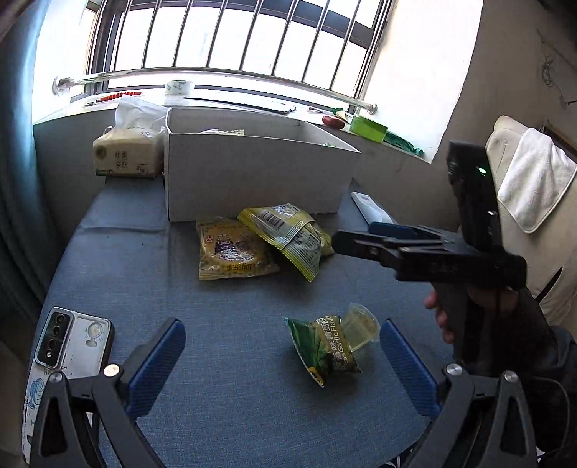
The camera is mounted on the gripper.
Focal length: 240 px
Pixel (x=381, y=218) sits 40.0 centimeters from the camera.
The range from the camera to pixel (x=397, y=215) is 78.4 centimeters.
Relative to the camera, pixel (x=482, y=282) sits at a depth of 11.6 centimeters.
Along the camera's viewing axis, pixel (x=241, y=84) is 84.6 centimeters out.
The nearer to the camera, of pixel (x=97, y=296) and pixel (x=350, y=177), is pixel (x=97, y=296).
